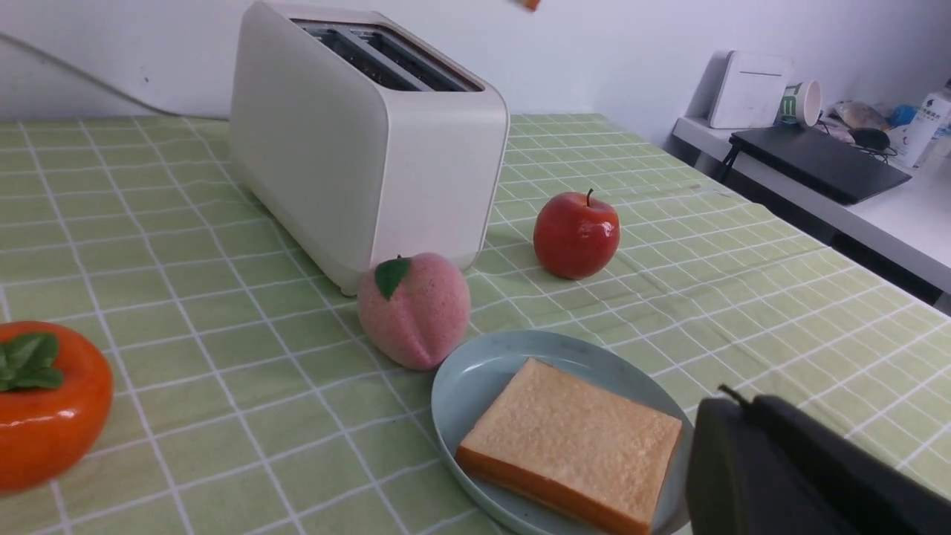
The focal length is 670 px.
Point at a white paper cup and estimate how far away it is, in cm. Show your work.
Position in the image: (800, 105)
Edge pixels: (797, 121), (805, 81)
Size in pixels = sqrt((805 - 797)^2 + (121 - 81)^2) = 41 px
Actual size ≈ 7.8 cm
Depth = focal length * actual size / size in pixels = 670 * 7.8 / 41 = 127.5 cm
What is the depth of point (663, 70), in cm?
115.3
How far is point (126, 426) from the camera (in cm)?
37.2
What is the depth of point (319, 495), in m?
0.367
